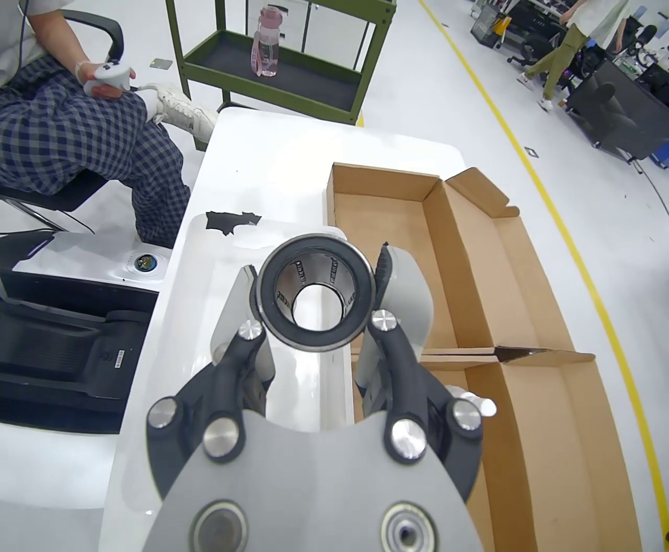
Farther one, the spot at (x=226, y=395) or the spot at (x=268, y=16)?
the spot at (x=268, y=16)

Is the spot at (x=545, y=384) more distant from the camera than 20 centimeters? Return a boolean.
true

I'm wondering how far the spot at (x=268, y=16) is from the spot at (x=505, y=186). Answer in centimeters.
166.9 centimeters

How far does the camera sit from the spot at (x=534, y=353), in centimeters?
29.6 centimeters

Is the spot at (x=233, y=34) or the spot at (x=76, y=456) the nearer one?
the spot at (x=76, y=456)

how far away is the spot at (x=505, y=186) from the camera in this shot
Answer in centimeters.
163.2 centimeters

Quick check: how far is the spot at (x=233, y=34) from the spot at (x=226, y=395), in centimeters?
140.6 centimeters

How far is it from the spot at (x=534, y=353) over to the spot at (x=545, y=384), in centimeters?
11.2 centimeters

